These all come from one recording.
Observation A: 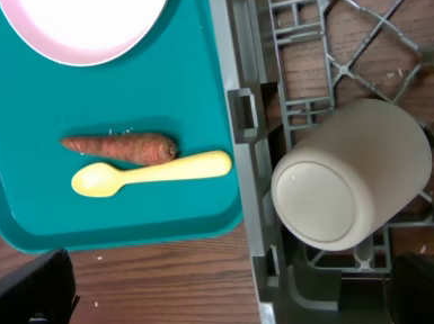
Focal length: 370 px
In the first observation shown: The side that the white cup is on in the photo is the right.
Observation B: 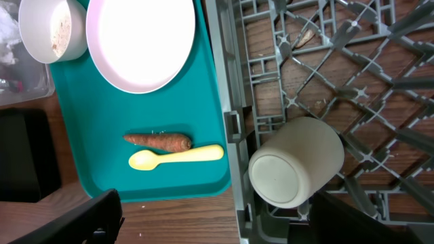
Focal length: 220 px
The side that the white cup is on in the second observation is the right.
